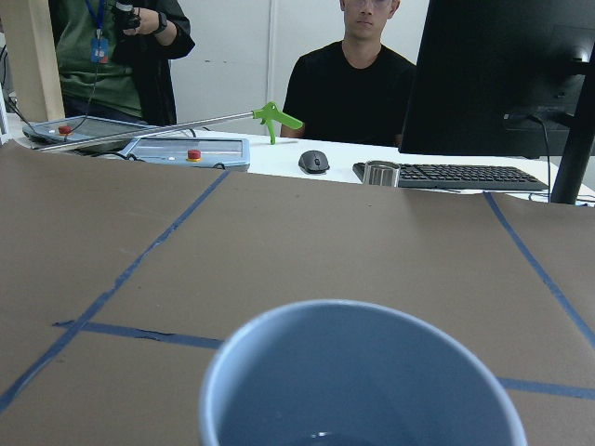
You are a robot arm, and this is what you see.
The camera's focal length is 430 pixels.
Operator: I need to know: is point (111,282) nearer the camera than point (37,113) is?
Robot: yes
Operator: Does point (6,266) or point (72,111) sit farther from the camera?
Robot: point (72,111)
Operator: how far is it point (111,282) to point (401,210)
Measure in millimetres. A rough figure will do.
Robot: ~372 millimeters
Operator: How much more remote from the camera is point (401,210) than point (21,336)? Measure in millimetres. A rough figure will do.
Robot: ~275 millimeters
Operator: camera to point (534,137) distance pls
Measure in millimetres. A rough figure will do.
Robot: ~743 millimeters
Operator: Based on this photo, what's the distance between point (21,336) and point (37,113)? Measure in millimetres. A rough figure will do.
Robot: ~1271 millimeters
